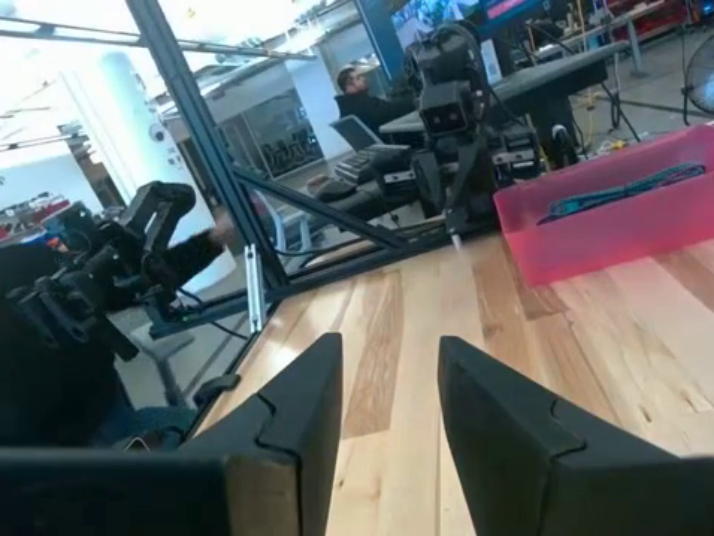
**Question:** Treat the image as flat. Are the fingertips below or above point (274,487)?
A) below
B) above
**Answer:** B

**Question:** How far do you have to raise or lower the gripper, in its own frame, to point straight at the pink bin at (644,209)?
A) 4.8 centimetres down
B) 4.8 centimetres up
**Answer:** A

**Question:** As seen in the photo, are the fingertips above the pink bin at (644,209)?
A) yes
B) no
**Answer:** B

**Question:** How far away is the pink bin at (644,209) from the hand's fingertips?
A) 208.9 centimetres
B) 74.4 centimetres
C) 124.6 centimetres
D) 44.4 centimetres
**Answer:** D

